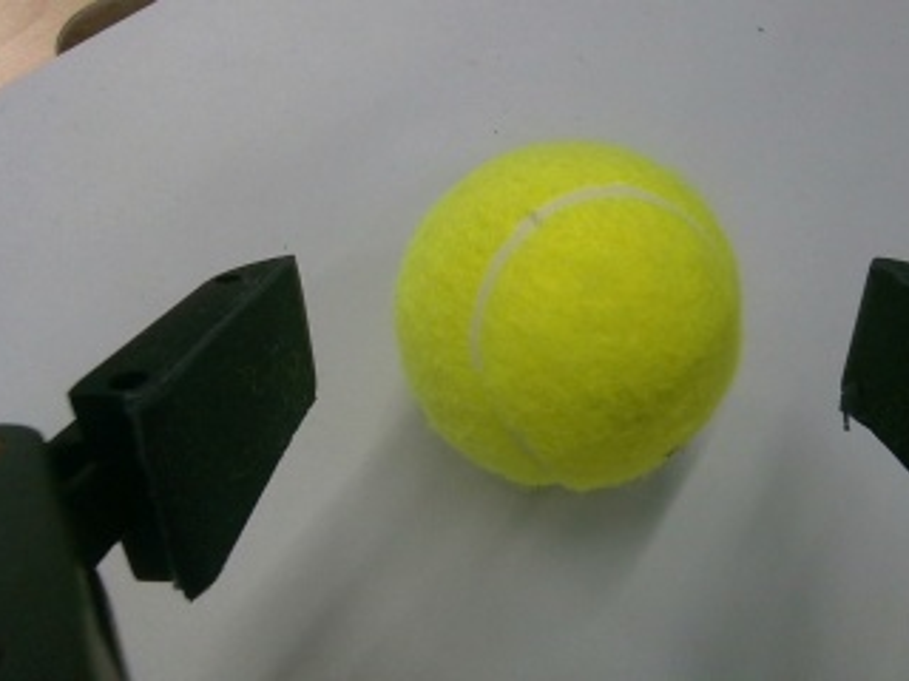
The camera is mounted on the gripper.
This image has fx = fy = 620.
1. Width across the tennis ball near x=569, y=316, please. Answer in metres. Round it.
roughly 0.06 metres
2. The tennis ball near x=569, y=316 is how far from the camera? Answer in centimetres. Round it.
roughly 9 centimetres
